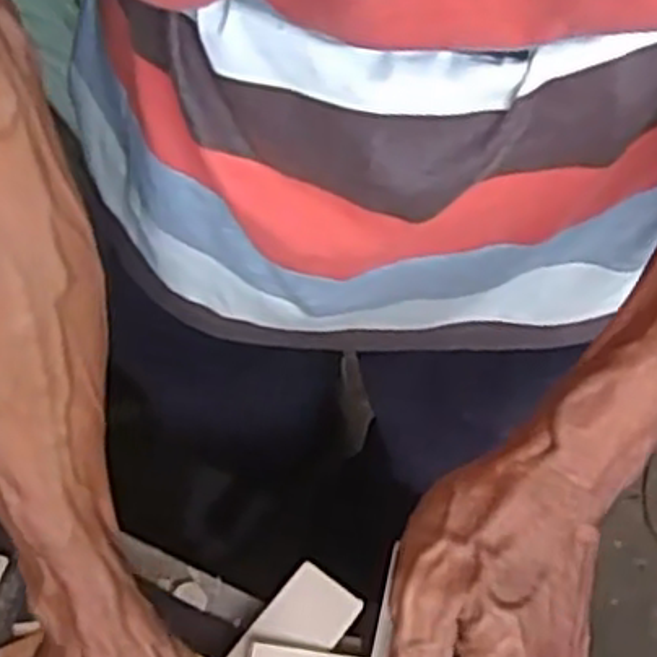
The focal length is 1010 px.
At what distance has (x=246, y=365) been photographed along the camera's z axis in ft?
2.078

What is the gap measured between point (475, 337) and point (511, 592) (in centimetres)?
24.4

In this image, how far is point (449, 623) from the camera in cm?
31.6

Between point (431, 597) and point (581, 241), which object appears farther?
point (581, 241)

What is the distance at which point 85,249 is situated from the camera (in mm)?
374

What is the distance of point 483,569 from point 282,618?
0.262m

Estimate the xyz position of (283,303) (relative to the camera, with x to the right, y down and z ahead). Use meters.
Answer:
(-0.021, -0.011, 0.487)

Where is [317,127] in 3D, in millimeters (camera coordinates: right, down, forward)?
(-4, -72, 381)

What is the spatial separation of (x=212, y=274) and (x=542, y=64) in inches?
8.08

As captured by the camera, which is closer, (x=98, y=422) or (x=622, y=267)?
(x=98, y=422)

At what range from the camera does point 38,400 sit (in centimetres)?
36.8

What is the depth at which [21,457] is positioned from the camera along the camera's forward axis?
37.4 centimetres

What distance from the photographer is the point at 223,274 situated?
0.498 meters

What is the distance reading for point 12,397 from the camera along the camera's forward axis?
1.194 ft

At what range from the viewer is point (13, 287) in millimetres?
351

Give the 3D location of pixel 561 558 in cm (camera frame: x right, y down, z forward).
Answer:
(7.7, 7.6, 32.6)

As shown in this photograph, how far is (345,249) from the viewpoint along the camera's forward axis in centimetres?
42.9

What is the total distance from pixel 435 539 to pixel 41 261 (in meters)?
0.165

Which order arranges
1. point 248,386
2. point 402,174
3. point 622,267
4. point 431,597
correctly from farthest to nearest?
1. point 248,386
2. point 622,267
3. point 402,174
4. point 431,597

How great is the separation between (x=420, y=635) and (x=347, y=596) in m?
0.252

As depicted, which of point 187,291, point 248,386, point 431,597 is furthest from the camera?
point 248,386

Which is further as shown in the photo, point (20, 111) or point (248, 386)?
point (248, 386)

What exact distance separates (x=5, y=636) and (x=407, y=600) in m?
0.327
